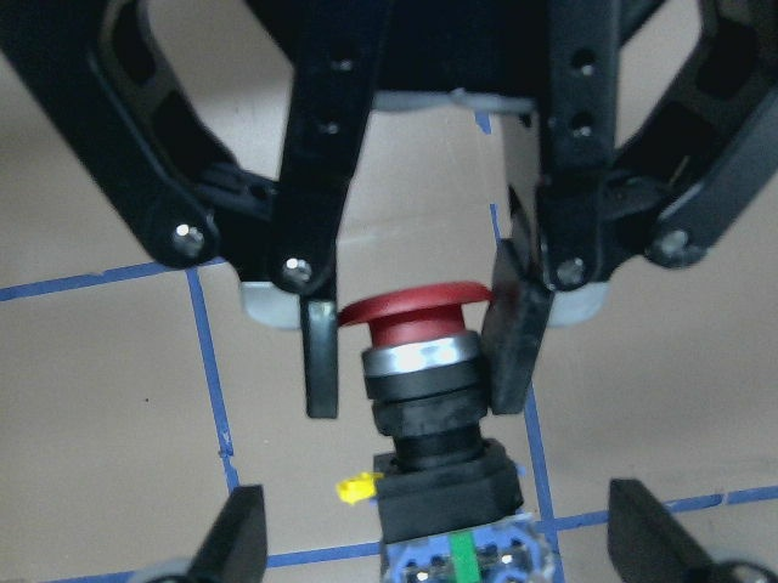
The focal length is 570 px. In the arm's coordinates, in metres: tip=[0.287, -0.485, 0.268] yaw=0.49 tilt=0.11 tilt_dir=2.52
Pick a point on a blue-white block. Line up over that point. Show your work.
Blue-white block: pixel (468, 561)
Spot straight below the gripper: (433, 494)
Gap right in the picture ≈ 0.007 m
Gap up in the picture ≈ -0.002 m
Picture right, in the arm's axes = (cos(yaw), sin(yaw)) = (cos(0.49), sin(0.49)) = (0.882, 0.471)
Picture up, in the arm's axes = (-sin(yaw), cos(yaw)) = (-0.471, 0.882)
Move = gap right × picture right + gap up × picture up = 0.007 × (0.882, 0.471) + (-0.002) × (-0.471, 0.882) = (0.007, 0.002) m
New position = tip + move = (0.287, -0.485) + (0.007, 0.002) = (0.294, -0.483) m
Distance to move = √(0.007² + 0.002²) = 0.007 m
Lined up before the move (within 0.02 m)? 0.007 < 0.02, so yes
